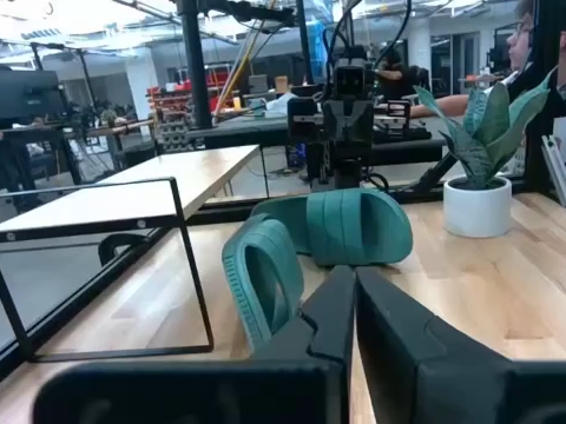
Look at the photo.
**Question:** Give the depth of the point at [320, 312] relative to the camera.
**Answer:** 7.4 cm

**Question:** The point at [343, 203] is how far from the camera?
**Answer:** 44.0 cm

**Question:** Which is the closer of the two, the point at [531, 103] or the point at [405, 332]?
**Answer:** the point at [405, 332]

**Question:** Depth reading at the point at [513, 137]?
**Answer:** 49.2 cm

